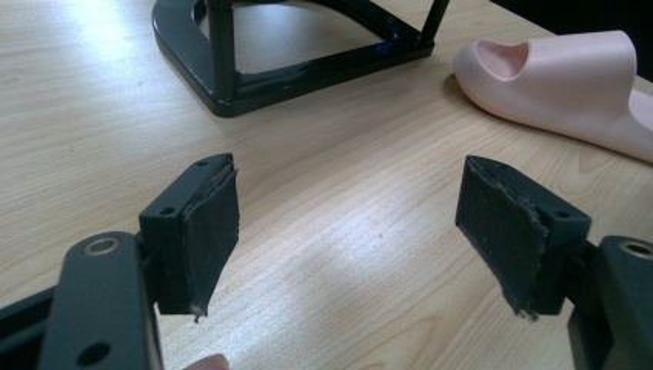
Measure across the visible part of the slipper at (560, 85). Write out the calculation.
True size ≈ 8.5 cm
Opposite edges: (547, 130), (576, 34)
Size in the image = sqrt((576 - 547)^2 + (130 - 34)^2) = 100 px
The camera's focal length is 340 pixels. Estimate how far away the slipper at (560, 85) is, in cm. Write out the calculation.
Depth = focal length * true size / size in the image = 340 * 8.5 / 100 = 28.9 cm
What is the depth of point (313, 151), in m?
0.24
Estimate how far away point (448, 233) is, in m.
0.22
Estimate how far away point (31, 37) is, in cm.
27.7
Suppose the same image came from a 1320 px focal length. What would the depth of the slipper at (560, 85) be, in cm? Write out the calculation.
Depth = focal length * true size / size in the image = 1320 * 8.5 / 100 = 112.2 cm
